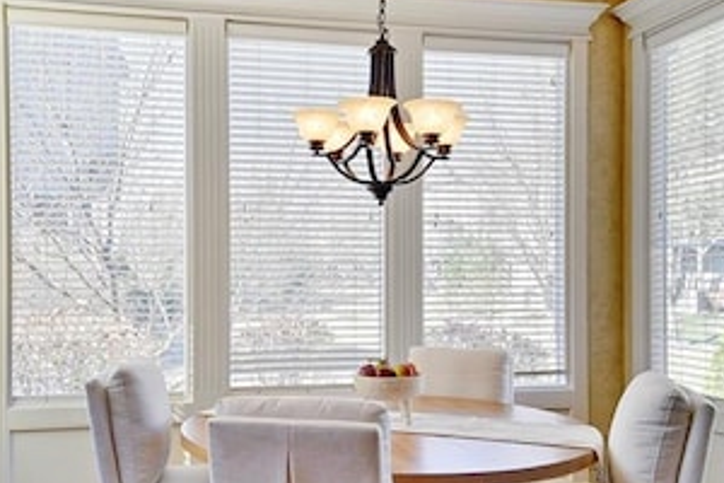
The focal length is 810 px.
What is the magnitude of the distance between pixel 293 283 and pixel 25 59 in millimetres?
1681

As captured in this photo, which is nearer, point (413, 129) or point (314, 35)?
point (413, 129)

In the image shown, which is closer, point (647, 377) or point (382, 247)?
point (647, 377)

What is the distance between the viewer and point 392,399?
277cm

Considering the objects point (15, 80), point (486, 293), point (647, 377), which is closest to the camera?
point (647, 377)

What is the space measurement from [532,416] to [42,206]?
7.90 feet

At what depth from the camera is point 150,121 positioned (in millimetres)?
3911

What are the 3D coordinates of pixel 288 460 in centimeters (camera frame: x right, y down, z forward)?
(-18, 51, 185)

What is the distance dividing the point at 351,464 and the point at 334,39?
2.85m

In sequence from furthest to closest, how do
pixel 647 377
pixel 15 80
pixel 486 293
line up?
1. pixel 486 293
2. pixel 15 80
3. pixel 647 377

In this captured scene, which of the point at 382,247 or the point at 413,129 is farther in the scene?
the point at 382,247

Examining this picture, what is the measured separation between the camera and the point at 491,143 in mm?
4484

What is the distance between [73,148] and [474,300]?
2212 mm

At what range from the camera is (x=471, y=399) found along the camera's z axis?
3.45 meters

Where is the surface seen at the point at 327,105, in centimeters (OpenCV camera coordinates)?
(-19, -70, 422)

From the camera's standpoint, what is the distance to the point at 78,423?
12.2 ft

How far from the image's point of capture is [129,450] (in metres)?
2.78

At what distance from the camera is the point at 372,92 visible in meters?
2.86

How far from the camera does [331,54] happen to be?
13.9 ft

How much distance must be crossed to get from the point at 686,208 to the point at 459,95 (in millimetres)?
1292

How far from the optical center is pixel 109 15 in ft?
12.7

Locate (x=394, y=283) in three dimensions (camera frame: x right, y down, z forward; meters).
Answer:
(0.16, 0.23, 4.25)

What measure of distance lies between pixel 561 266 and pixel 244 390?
6.17 feet
